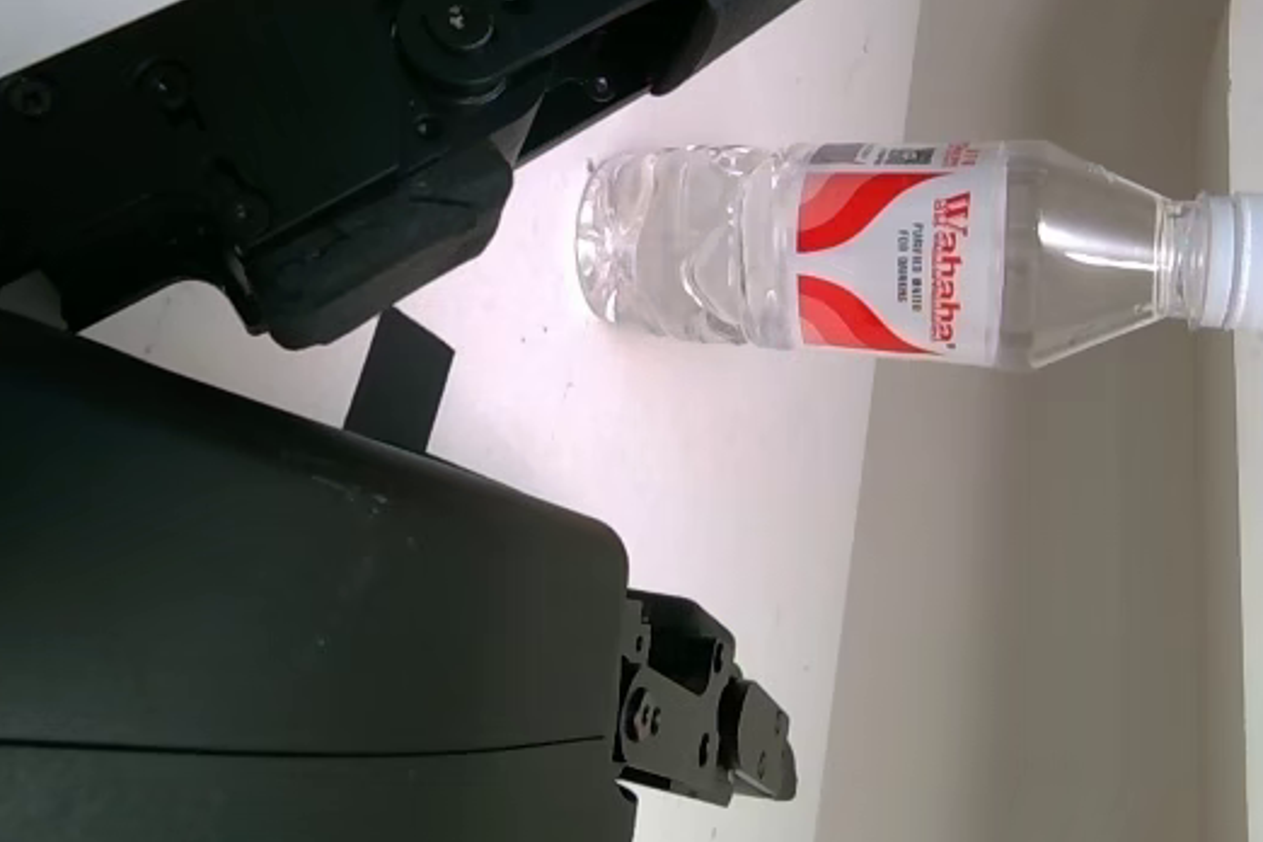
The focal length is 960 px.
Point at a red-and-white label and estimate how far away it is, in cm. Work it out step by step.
Position in the image: (896, 260)
Edge pixels: (893, 352), (905, 147)
Apparent size = √((905 − 893)² + (352 − 147)²) = 205 px
Real size ≈ 5.1 cm
Distance = focal length × real size / apparent size = 960 × 5.1 / 205 = 23.9 cm
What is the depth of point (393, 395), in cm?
19.7
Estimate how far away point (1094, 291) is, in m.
0.22
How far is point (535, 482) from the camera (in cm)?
25.1
